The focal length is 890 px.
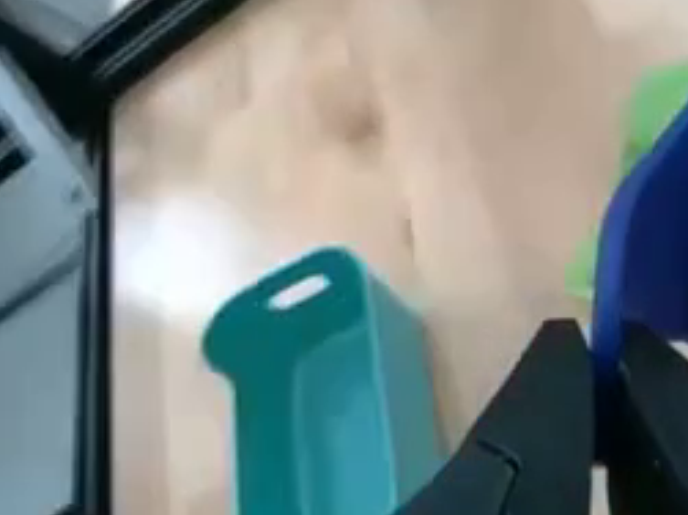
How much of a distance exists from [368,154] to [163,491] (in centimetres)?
22.1

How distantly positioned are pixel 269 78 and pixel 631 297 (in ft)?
1.790

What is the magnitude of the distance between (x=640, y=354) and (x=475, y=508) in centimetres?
3.5

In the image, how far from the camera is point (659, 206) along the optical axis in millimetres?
104

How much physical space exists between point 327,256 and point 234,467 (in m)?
0.108

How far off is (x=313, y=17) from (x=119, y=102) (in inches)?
7.86

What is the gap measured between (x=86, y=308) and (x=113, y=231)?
59mm

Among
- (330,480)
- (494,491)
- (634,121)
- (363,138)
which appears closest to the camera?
(494,491)

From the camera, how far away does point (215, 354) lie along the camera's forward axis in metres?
0.465

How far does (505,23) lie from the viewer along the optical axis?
50.2cm

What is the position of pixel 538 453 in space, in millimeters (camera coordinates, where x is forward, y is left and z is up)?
(69, -15, -15)

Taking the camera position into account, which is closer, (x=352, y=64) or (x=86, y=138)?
(x=352, y=64)

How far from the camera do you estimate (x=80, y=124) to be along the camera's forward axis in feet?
2.444

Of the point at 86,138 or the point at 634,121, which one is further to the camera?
the point at 86,138

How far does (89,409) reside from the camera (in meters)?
0.601

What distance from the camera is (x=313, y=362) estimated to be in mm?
483

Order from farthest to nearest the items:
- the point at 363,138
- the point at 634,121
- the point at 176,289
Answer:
the point at 176,289, the point at 363,138, the point at 634,121

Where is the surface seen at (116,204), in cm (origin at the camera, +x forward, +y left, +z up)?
(68.7, 16.0, 4.0)

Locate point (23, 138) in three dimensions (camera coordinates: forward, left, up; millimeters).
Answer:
(703, 229, 89)

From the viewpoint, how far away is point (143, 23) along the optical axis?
0.727 m

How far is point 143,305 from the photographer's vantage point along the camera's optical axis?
2.018 ft

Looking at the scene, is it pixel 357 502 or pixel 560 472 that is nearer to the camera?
pixel 560 472

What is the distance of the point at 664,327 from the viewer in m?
0.113
